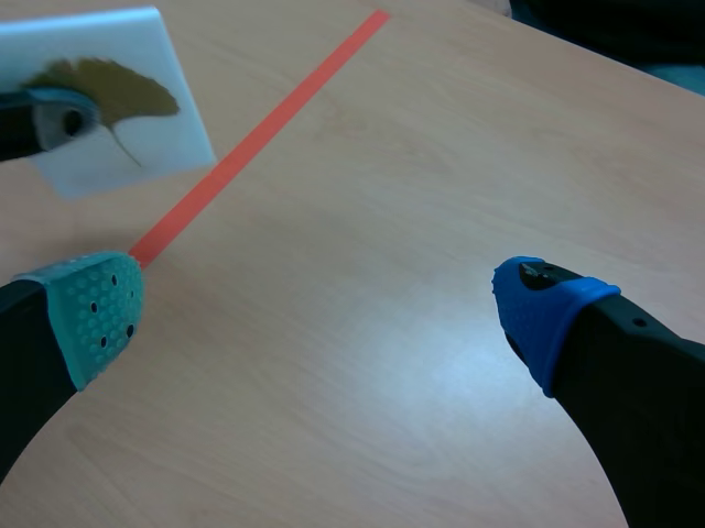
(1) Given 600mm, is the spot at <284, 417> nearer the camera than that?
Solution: Yep
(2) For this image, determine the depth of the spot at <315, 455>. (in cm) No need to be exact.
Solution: 27cm
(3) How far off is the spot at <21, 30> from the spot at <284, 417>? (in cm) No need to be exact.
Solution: 24cm
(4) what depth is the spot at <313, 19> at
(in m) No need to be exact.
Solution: 0.50m
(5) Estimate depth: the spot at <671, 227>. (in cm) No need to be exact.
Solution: 40cm
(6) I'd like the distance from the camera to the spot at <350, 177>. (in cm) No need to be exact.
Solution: 39cm
